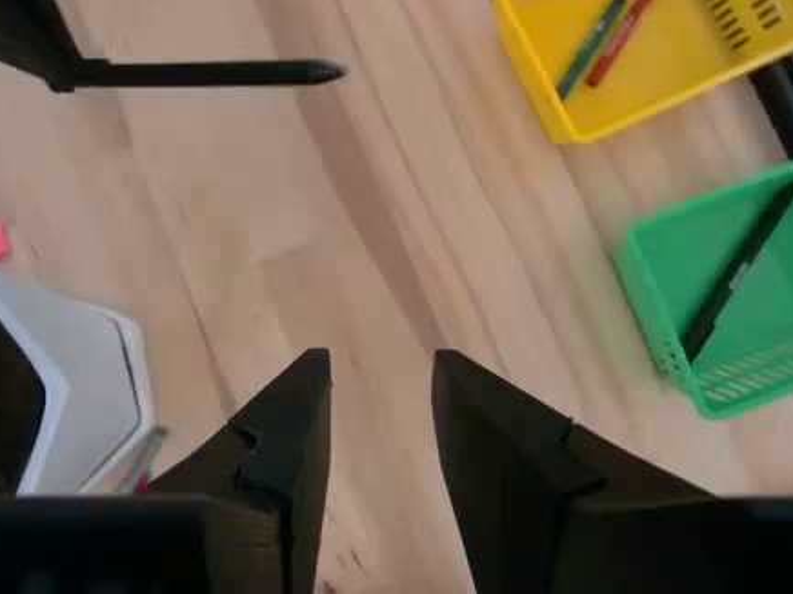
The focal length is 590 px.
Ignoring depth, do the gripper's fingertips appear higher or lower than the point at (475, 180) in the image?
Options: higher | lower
lower
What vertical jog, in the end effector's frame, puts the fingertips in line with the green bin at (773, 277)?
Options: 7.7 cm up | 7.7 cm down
7.7 cm down
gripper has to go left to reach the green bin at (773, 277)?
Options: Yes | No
No
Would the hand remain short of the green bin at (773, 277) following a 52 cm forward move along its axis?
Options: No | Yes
No
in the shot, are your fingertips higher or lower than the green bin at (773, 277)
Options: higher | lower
lower
